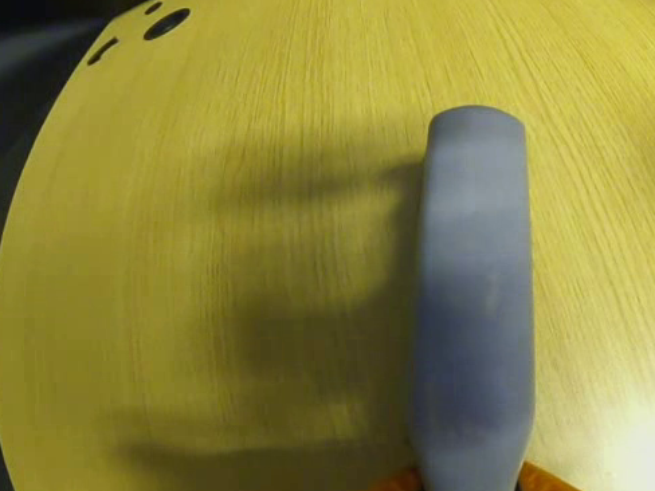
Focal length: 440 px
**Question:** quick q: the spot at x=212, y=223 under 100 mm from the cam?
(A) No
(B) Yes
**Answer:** (A)

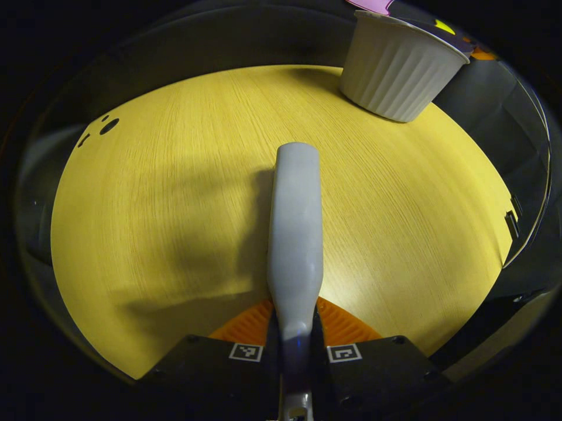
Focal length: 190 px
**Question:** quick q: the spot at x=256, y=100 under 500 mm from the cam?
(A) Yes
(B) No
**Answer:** (A)

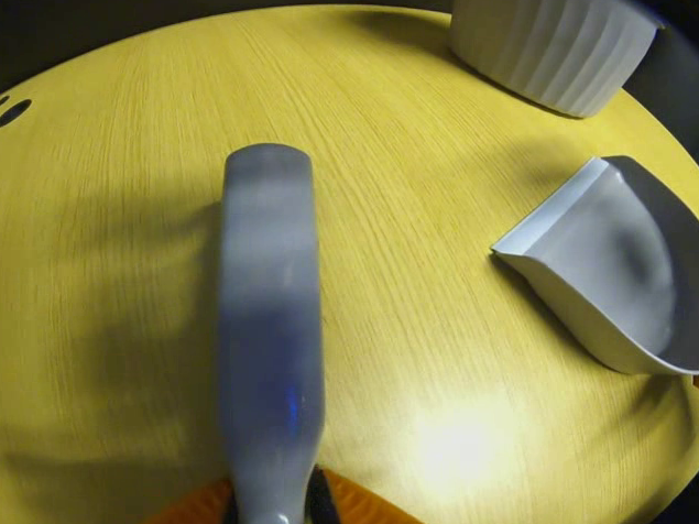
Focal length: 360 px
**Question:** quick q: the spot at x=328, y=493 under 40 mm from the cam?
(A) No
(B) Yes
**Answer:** (A)

